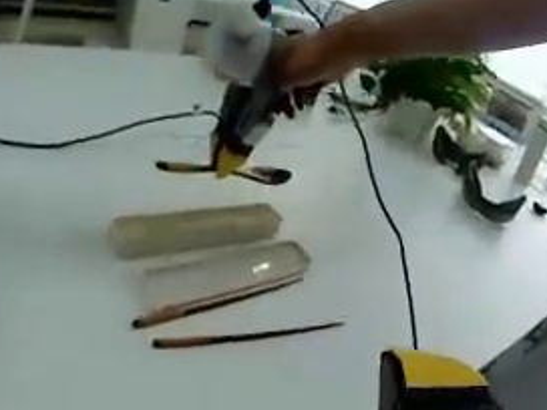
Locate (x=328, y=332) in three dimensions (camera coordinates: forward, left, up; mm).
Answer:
(482, -68, -149)

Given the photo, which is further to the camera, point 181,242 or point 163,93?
point 163,93

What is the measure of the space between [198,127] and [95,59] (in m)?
0.446

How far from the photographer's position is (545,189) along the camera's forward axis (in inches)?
50.42

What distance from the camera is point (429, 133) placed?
1183mm

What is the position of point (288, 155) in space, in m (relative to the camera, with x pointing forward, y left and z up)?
(0.857, -0.031, 0.099)

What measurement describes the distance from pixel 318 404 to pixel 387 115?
96.4 cm

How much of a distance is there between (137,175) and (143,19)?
9.085 feet

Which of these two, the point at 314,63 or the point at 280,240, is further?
the point at 280,240

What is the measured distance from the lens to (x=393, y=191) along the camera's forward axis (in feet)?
2.851

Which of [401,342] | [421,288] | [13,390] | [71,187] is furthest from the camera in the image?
[421,288]

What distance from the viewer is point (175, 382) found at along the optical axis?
365 millimetres

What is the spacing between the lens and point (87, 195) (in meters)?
0.547

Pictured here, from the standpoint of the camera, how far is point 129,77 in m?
0.986

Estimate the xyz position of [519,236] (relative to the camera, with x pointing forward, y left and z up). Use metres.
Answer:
(0.885, -0.588, -0.086)

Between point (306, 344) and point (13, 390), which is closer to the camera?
point (13, 390)

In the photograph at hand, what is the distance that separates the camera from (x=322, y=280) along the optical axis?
55.9 cm

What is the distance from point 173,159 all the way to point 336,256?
0.316 m

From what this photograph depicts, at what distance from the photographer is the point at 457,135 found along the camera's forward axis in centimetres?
118.9

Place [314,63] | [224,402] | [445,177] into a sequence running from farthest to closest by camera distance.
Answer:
[445,177]
[314,63]
[224,402]

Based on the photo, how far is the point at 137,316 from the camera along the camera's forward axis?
414 millimetres

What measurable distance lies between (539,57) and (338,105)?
6.943 ft

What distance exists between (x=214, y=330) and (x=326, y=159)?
54.9cm
